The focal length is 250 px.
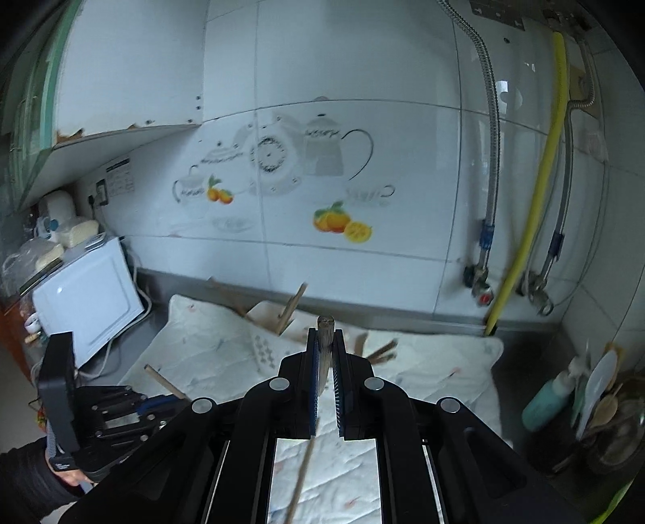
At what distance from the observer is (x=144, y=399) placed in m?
0.19

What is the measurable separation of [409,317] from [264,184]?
0.35 meters

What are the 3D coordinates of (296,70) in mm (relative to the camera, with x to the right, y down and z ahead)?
(-39, -325, 295)

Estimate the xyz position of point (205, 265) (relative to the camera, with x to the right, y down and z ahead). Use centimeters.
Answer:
(-27.1, -2.3, 53.8)

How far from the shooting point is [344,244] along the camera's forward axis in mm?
420

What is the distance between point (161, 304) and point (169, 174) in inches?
16.20

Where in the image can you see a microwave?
(85,297)

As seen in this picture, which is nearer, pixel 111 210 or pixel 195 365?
pixel 195 365

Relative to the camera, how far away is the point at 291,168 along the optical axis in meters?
0.38

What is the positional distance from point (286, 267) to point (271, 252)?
0.134 ft

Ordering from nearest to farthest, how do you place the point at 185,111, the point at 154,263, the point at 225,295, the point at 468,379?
the point at 185,111
the point at 468,379
the point at 225,295
the point at 154,263

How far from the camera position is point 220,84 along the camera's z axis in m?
0.33

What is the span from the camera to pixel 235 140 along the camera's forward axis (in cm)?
37.9

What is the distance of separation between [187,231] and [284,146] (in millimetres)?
308

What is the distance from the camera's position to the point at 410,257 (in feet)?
1.30

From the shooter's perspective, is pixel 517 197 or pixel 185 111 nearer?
pixel 517 197

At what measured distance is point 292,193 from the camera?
0.40 m

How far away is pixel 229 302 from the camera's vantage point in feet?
1.75
